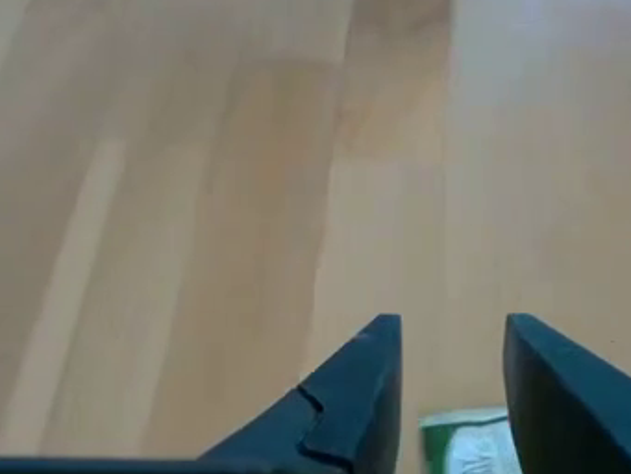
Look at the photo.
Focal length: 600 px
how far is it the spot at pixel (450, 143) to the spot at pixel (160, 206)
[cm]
12.1 cm
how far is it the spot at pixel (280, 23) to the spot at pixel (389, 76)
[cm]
5.6 cm
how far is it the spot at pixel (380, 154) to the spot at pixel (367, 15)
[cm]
7.5 cm
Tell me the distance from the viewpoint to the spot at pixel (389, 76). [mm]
264 mm
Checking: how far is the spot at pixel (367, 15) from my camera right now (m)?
0.278 m
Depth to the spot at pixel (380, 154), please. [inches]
9.8 in
